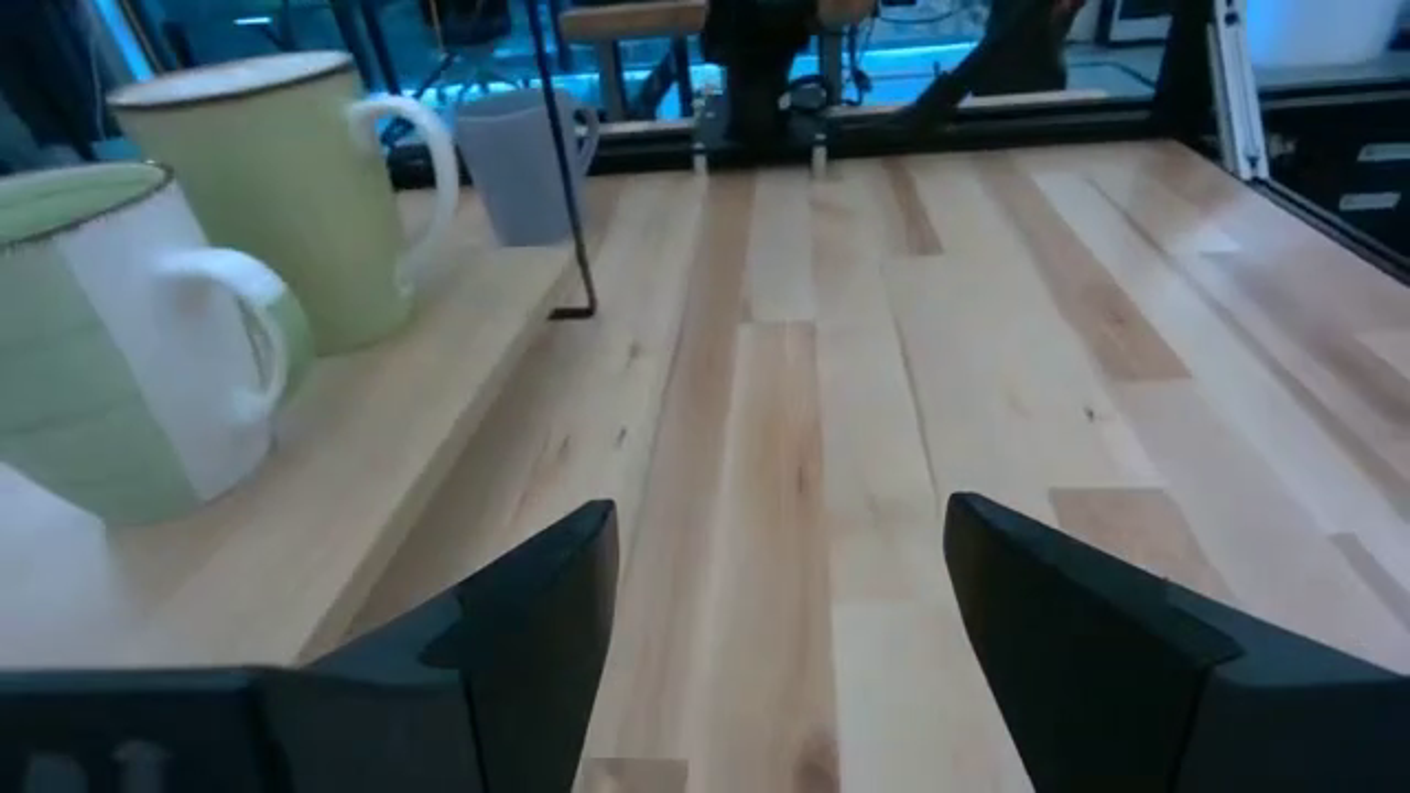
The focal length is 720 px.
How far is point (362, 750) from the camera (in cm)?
4.5
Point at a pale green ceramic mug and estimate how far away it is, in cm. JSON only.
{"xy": [155, 329], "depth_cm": 21.1}
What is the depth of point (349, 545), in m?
0.229
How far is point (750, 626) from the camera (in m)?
0.244
